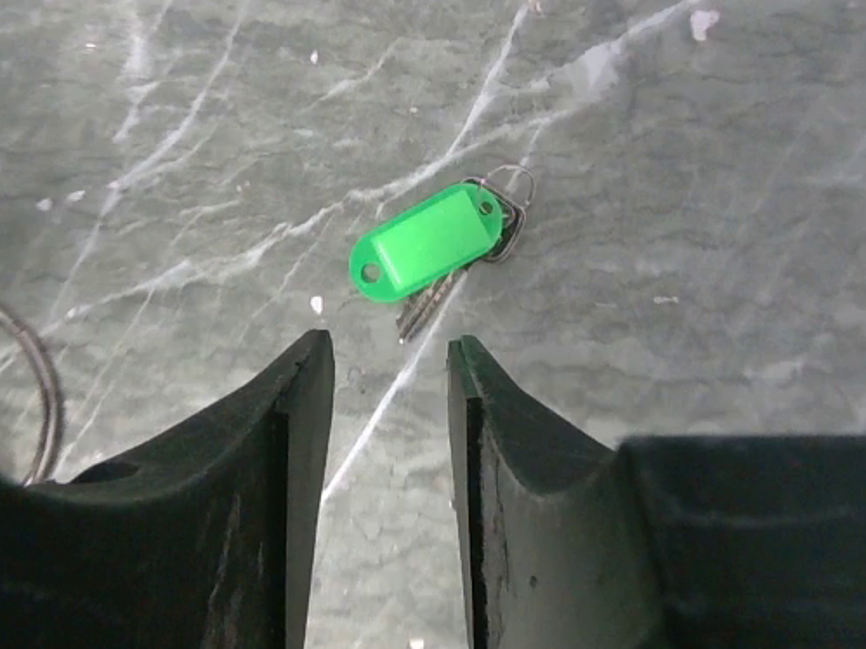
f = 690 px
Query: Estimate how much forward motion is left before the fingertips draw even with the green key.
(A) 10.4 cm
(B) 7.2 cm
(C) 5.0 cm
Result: (C)
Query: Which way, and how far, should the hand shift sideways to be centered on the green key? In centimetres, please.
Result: 1.1 cm to the right.
